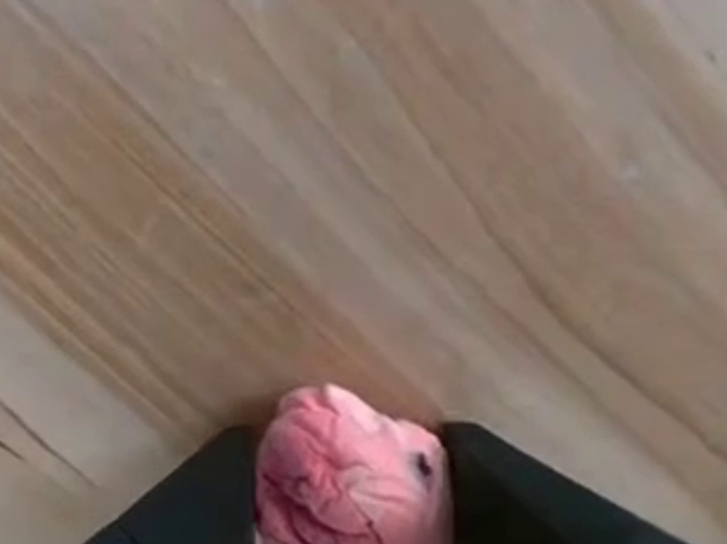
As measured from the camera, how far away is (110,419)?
10.9 centimetres

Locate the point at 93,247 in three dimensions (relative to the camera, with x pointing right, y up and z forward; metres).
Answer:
(-0.037, 0.003, 0.100)

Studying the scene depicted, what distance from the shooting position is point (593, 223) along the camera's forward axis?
10.6 cm

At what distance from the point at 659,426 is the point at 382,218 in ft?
0.174

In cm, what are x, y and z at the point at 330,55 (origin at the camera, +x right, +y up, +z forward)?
(-0.4, 2.6, 9.6)

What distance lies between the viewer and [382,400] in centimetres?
11.2

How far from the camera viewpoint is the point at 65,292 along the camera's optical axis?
10.2 centimetres

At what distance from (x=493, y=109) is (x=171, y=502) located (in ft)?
0.202

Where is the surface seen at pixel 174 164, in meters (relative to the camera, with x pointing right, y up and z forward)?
(-0.025, 0.014, 0.098)

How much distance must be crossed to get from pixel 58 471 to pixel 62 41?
0.062 m

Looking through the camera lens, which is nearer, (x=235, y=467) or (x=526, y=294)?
(x=235, y=467)

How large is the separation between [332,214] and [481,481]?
0.039m

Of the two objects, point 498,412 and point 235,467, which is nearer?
point 235,467

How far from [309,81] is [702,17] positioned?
0.156 feet

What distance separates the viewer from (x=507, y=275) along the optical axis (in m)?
0.107

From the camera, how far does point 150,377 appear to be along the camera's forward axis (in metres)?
0.107

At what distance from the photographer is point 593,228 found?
10.6 cm

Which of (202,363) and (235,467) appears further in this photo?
(202,363)

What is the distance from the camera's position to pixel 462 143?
101mm

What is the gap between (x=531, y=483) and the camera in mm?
85

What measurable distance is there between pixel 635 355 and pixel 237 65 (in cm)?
6.8
